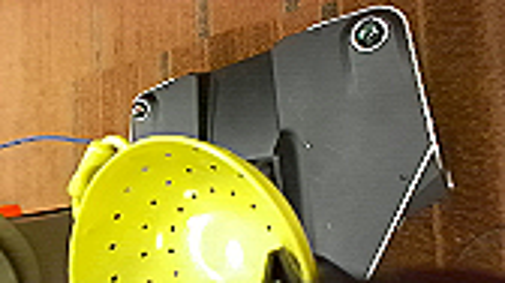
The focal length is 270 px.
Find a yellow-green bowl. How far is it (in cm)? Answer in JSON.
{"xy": [181, 218], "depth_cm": 15.8}
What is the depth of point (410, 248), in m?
0.612
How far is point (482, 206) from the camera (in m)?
0.561
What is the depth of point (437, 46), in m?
0.620
